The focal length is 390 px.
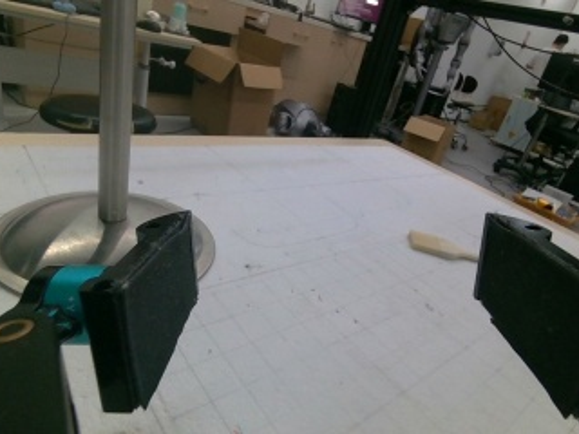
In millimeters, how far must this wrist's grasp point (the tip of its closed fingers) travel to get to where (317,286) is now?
191

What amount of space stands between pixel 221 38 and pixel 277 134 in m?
0.764

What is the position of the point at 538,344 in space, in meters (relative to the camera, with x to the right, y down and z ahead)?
(0.049, 0.025, 0.076)

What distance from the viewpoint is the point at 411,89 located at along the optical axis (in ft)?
11.646

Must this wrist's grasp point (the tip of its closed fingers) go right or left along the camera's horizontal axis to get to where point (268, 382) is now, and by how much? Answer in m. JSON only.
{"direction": "left", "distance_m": 0.023}

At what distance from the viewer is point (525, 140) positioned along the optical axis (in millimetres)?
3628

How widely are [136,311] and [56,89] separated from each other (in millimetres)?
2194

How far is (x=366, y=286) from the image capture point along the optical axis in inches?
12.35

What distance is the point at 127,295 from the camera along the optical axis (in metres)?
0.066

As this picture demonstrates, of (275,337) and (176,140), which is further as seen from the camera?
(176,140)

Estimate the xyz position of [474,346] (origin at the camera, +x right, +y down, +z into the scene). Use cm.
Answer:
(13.4, 9.3, 27.8)

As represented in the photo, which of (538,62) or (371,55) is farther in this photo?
(538,62)

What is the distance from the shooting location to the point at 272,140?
1.985 feet

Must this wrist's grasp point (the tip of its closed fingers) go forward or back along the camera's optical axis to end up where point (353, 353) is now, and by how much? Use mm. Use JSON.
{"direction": "forward", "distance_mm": 132}

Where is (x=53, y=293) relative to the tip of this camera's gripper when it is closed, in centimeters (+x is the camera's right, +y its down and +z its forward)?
(-5.7, 0.7, -3.8)

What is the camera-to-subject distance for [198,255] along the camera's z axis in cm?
29.5

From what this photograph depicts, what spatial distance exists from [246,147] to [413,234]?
10.19 inches

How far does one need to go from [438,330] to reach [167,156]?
336 millimetres

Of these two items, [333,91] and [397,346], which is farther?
[333,91]

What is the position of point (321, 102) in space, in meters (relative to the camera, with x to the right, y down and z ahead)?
(0.271, -0.981, 3.349)

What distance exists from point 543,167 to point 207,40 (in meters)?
3.038

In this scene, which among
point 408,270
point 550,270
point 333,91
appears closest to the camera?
point 550,270

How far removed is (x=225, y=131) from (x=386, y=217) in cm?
203.4

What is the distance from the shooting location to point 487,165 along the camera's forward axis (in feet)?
11.490

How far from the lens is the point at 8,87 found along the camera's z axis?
6.541ft

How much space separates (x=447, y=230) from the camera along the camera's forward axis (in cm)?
45.4

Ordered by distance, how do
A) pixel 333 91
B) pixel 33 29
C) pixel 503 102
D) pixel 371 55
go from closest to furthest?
pixel 371 55, pixel 33 29, pixel 333 91, pixel 503 102
